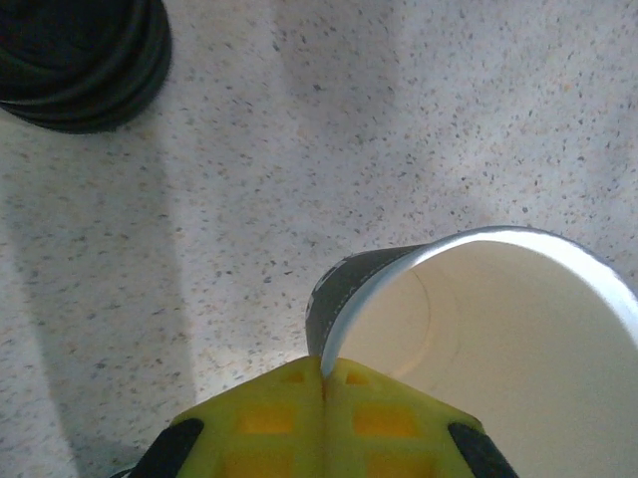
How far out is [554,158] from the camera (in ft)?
0.78

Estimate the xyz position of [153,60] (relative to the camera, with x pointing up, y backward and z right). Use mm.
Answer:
(78, -169, -73)

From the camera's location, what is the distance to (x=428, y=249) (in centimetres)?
8.4

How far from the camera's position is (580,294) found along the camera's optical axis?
10.3 cm

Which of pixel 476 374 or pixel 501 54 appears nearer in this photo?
pixel 476 374

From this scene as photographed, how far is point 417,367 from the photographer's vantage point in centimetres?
17.6

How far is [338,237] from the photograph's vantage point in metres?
0.22

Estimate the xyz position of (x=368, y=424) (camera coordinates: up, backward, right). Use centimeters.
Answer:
(-3.4, -7.1, 0.9)

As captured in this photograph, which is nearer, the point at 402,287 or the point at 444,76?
the point at 402,287

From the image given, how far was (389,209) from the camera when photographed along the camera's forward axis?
0.22 meters

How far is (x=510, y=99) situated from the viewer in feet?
0.76

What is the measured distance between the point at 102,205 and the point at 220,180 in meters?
0.06

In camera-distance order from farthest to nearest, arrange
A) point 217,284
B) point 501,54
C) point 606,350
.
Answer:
point 501,54
point 217,284
point 606,350

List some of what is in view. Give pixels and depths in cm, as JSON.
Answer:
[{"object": "lidless coffee cup", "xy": [498, 340], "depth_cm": 14.1}]

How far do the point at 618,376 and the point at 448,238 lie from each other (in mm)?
65

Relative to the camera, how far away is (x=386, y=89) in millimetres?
222

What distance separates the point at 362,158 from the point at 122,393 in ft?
0.60

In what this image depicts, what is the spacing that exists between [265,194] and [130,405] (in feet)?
0.44
